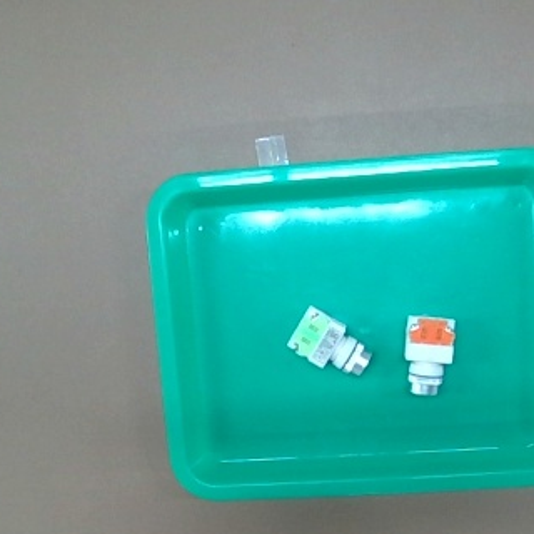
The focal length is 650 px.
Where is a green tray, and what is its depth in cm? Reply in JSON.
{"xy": [464, 237], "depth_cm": 52.2}
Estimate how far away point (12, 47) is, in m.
0.52
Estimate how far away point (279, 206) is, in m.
0.53
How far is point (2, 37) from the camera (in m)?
0.52
